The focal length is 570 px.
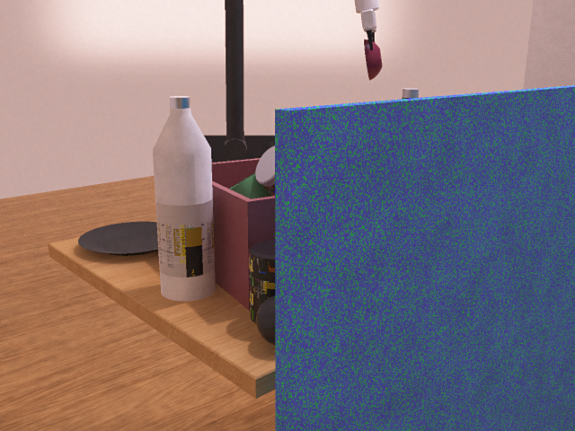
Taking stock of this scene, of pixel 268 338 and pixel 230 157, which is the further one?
pixel 230 157

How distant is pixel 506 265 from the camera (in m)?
0.93

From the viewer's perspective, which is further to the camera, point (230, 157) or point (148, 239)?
point (230, 157)

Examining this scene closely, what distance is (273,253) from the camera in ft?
2.58

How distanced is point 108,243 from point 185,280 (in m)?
0.33

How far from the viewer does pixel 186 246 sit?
87.5 cm

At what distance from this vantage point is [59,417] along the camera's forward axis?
2.09 m

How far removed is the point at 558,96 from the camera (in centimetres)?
92.7

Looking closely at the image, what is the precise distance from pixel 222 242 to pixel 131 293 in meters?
0.17

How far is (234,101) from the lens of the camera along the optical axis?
1.33 meters

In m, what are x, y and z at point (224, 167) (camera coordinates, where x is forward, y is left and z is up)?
(1.110, 0.122, 0.093)

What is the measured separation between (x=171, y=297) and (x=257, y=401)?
55.63 inches

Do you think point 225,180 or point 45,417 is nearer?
point 225,180

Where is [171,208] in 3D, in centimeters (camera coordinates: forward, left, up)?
(86.0, 17.4, 1.0)

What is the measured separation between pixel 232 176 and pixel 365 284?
0.51 m

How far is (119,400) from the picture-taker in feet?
7.20

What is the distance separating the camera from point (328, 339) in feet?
2.16
